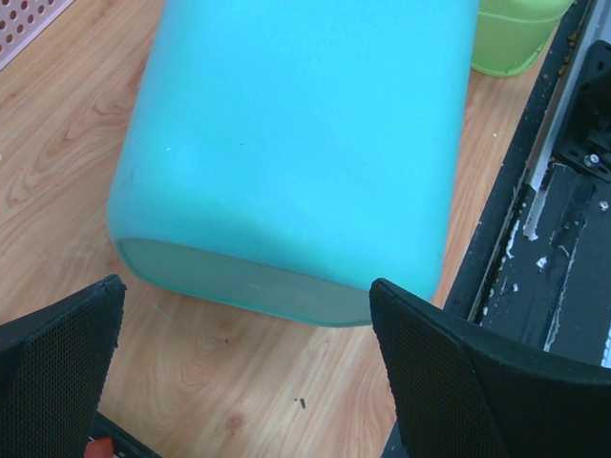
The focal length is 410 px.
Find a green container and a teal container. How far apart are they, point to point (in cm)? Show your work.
Green container: at (516, 24), depth ≈ 42.6 cm
Teal container: at (283, 188), depth ≈ 18.1 cm
Gap in the image plane ≈ 33.3 cm
Depth gap = 42.6 - 18.1 = 24.5 cm
Distance = √(gap in the image plane² + depth gap²) = √(33.3² + 24.5²) = 41.3 cm
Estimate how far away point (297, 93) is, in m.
0.192
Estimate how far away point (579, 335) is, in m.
0.383
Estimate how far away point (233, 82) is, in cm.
19.0
